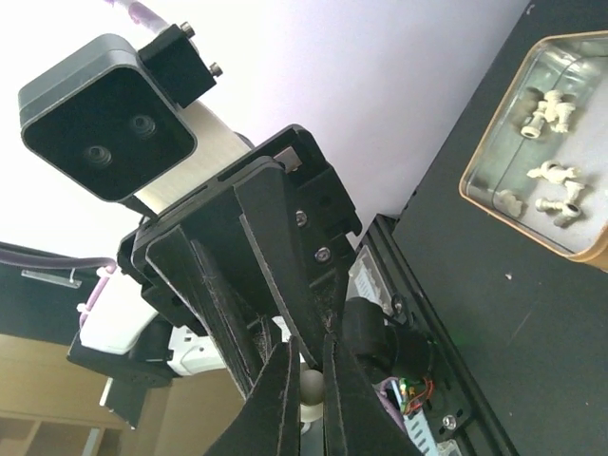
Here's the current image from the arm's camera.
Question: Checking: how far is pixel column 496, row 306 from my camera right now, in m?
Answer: 0.413 m

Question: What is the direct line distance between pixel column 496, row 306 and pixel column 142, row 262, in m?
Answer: 0.393 m

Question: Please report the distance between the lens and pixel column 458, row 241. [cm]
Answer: 50.0 cm

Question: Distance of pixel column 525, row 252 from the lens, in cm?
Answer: 39.7 cm

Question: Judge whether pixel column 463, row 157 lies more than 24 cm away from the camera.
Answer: Yes

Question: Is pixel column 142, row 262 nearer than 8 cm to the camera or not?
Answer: No

